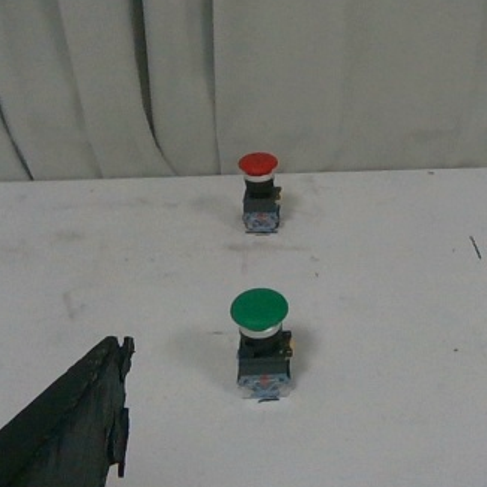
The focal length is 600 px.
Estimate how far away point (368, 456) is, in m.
0.38
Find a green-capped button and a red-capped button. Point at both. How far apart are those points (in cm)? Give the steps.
Green-capped button: at (257, 309), depth ≈ 38.9 cm
Red-capped button: at (254, 165), depth ≈ 57.0 cm
Gap across the image ≈ 10.8 cm
Depth gap = 57.0 - 38.9 = 18.1 cm
Total distance = √(gap across the image² + depth gap²) = √(10.8² + 18.1²) = 21.1 cm
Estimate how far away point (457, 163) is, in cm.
69.9
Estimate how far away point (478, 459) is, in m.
0.37
